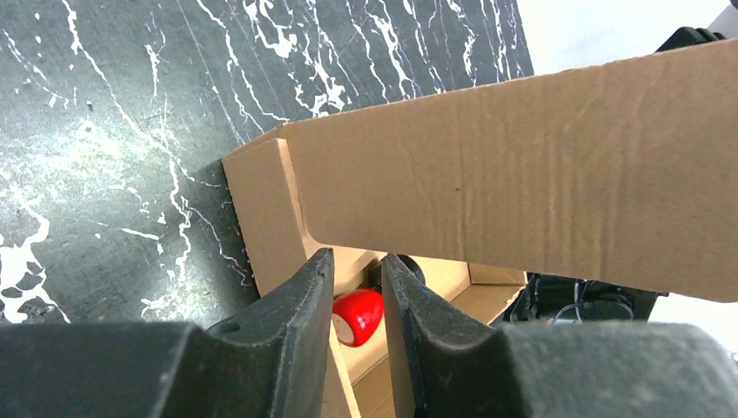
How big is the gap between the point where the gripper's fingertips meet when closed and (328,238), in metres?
0.020

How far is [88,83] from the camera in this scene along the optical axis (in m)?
0.178

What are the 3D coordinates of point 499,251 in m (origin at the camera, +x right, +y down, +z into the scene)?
(0.042, 0.012, 0.114)

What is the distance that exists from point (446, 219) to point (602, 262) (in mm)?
44

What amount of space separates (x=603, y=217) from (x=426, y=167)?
5.3cm

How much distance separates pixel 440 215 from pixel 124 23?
191mm

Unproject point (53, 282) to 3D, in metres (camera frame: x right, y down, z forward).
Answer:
(-0.135, 0.031, 0.163)

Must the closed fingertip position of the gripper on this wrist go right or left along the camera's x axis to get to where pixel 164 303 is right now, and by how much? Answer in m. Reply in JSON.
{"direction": "left", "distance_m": 0.101}

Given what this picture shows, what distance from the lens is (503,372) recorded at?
3.5cm

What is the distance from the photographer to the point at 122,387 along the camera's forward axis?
1.18 inches

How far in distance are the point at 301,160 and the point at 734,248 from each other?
0.465ft

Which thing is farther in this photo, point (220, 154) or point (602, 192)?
point (220, 154)

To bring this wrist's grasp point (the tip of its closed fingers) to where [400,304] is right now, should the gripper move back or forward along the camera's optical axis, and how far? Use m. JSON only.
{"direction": "back", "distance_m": 0.058}

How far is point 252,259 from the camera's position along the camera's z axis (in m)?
0.220

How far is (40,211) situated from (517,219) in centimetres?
19.2

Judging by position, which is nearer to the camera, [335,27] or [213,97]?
[213,97]

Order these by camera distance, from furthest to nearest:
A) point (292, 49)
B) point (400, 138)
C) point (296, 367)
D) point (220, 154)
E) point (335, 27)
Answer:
point (335, 27) → point (292, 49) → point (220, 154) → point (400, 138) → point (296, 367)

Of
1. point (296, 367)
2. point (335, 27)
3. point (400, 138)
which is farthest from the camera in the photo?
point (335, 27)

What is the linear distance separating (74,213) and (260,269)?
0.302ft

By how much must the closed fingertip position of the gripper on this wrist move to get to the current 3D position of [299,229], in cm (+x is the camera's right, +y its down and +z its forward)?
(-2.6, -1.0, 2.3)

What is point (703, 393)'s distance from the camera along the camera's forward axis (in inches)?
1.17

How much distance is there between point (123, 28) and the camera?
0.191 metres

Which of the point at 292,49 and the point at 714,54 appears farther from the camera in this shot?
the point at 292,49

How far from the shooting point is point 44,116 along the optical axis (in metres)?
0.165

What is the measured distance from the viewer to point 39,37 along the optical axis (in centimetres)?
16.6

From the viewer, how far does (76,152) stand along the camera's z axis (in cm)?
17.2

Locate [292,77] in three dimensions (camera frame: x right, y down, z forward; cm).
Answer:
(-4.9, -9.7, 26.8)
